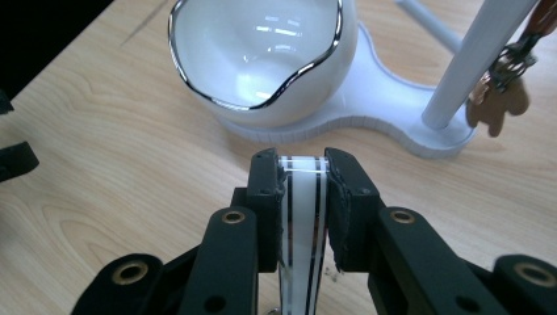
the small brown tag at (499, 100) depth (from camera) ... 0.17 metres.
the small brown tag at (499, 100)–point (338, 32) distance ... 0.11 metres.
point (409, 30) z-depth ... 0.28 metres.
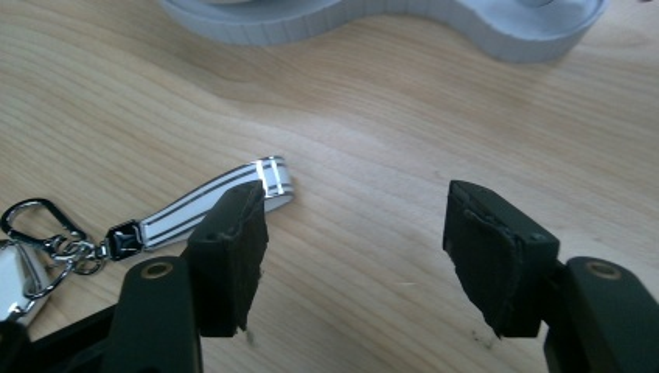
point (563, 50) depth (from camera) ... 0.15 metres.
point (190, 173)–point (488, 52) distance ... 0.15 metres.
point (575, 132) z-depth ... 0.14 metres.
